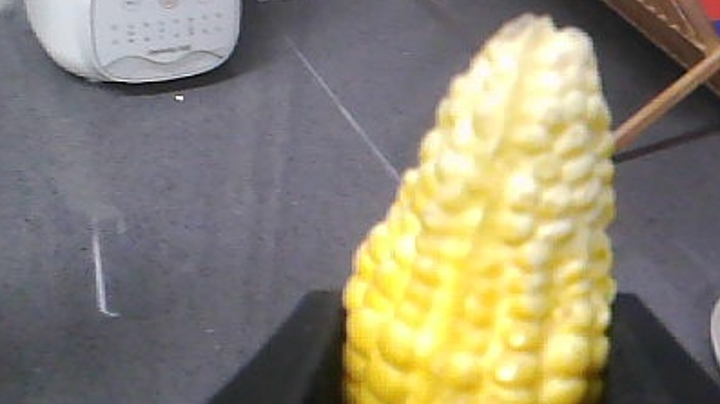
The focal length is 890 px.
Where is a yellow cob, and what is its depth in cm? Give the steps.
Position in the image: (481, 288)
Opposite edges: (346, 303), (608, 315)
Size in pixels = sqrt((608 - 346)**2 + (315 - 303)**2) = 262 px
True size ~ 3.3 cm
Distance from the camera = focal length * true size / size in pixels = 890 * 3.3 / 262 = 11.2 cm
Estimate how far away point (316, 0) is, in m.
1.185
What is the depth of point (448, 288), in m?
0.105
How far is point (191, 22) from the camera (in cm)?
92.1
